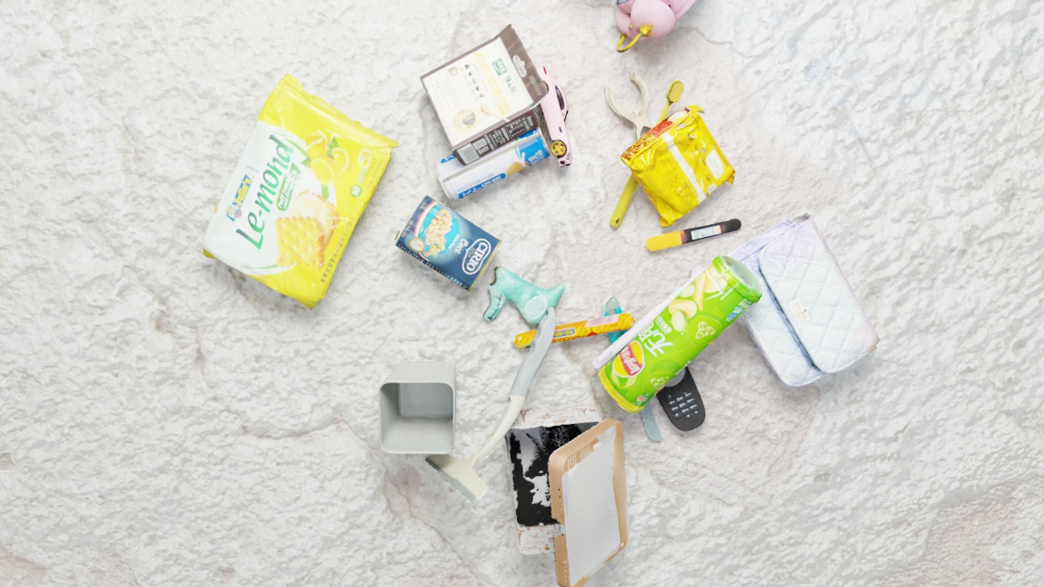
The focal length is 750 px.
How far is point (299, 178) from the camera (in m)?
0.870
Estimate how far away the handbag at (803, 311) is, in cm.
93.1
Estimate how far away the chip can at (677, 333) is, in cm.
90.1
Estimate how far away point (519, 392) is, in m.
0.894
